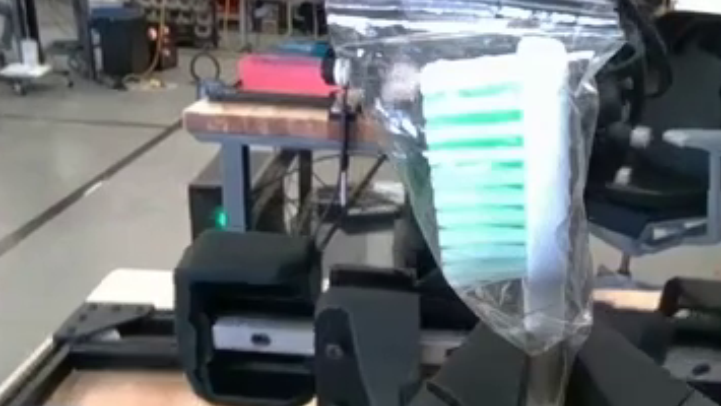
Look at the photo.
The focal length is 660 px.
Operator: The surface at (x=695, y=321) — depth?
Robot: 0.19 meters
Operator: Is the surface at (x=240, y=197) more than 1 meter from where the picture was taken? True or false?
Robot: true
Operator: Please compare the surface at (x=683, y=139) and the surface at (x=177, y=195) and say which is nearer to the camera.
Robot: the surface at (x=683, y=139)
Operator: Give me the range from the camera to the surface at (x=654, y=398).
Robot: 0.07 meters
